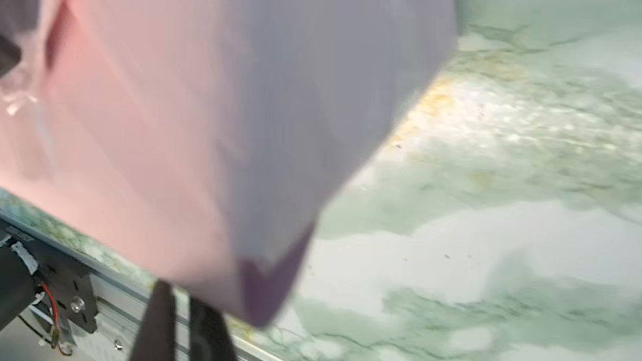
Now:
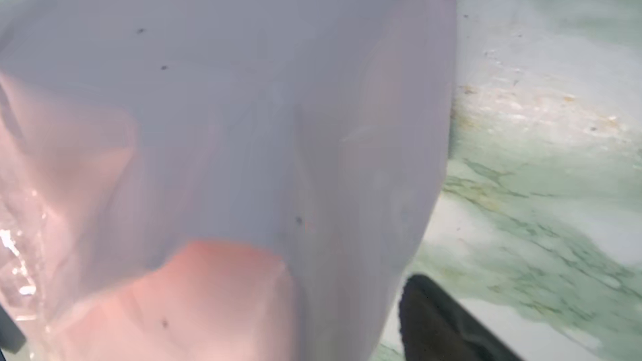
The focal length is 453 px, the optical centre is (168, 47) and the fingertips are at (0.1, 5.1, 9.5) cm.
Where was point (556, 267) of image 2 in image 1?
[593, 130]
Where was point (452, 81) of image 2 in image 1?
out of view
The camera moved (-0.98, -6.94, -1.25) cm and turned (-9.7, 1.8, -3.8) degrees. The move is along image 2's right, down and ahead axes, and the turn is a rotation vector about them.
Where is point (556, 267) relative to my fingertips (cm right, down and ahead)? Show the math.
Match in image 1: (593, 130)
Lens distortion: small
With the camera's turn undone = (593, 130) rotated by (9.7, -1.8, 3.8) degrees = (555, 77)
Parallax in y = 77 - 267 = -190 px
Pixels from centre = 77 - 47 = 30 px
Depth = (focal length * move down - pixels from centre * move ahead) / parallax = (453 * (-6.94) - 30 * (-1.25)) / (-190) = (-3143.82 - (-37.5)) / (-190) = -3106.32 / (-190) = 16.3 cm
Right of the camera ≈ 13.9 cm
Down from the camera ≈ 7.5 cm
Offset = (right, down, depth) - fingertips = (13.9, 7.5, 16.3) - (0.1, 5.1, 9.5) = (13.8, 2.4, 6.8) cm
Is that point where the fingertips would close? no
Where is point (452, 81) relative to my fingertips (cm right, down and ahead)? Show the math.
Match in image 1: out of view, so can't triangulate
Depth ≈ 16.3 cm
Right of the camera = (x - centre x) * depth / focal length = (452 - 168) * 16.3 / 453 = 10.2 cm
Down from the camera = (y - centre y) * depth / focal length = (81 - 47) * 16.3 / 453 = 1.2 cm
Offset = (right, down, depth) - fingertips = (10.2, 1.2, 16.3) - (0.1, 5.1, 9.5) = (10.1, -3.9, 6.8) cm
Is that point where the fingertips would close? no
